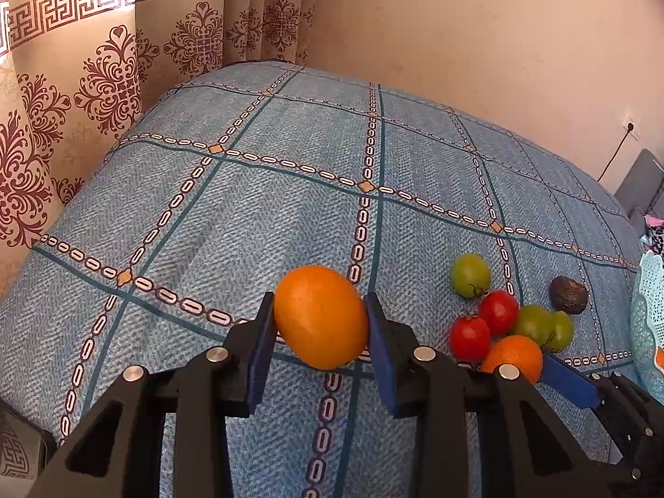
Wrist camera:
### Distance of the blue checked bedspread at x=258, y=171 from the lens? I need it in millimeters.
213 mm.

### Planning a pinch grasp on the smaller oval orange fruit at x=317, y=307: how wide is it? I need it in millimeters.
34 mm.

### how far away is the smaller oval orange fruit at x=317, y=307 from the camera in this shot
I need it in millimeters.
102 mm.

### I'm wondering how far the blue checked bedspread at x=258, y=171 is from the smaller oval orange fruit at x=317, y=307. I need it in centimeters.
14 cm.

